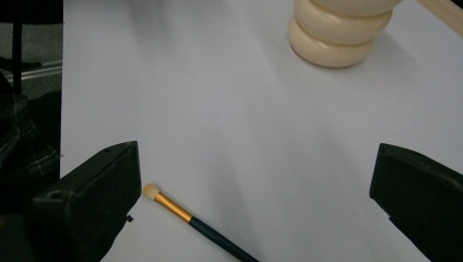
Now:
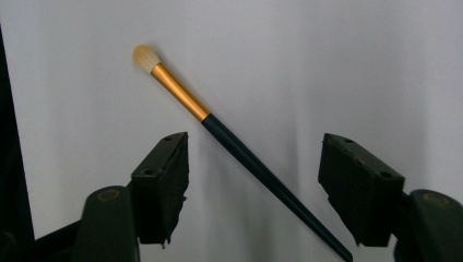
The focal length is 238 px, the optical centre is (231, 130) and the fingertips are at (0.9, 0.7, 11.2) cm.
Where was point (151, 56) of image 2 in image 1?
[153, 189]
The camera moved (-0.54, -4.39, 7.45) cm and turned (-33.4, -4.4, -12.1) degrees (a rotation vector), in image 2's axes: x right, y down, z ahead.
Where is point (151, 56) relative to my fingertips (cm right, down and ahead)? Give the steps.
In image 1: (153, 189)
Lens distortion: small
With the camera's turn undone = (153, 189) rotated by (33.4, 4.4, 12.1) degrees = (174, 30)
Parallax in y = 30 - 56 = -26 px
Pixels from centre = 30 - 130 = -100 px
Depth = (focal length * move down - pixels from centre * move ahead) / parallax = (238 * (-4.39) - (-100) * 7.45) / (-26) = (-1044.82 - (-745)) / (-26) = -299.82 / (-26) = 11.5 cm
Right of the camera = (x - centre x) * depth / focal length = (151 - 231) * 11.5 / 238 = -3.9 cm
Down from the camera = (y - centre y) * depth / focal length = (56 - 130) * 11.5 / 238 = -3.6 cm
From the fingertips = (right, down, depth) - fingertips = (-3.9, -3.6, 11.5) - (0.9, 0.7, 11.2) = (-4.8, -4.3, 0.3) cm
If I closed now, would that point be between the fingertips? no
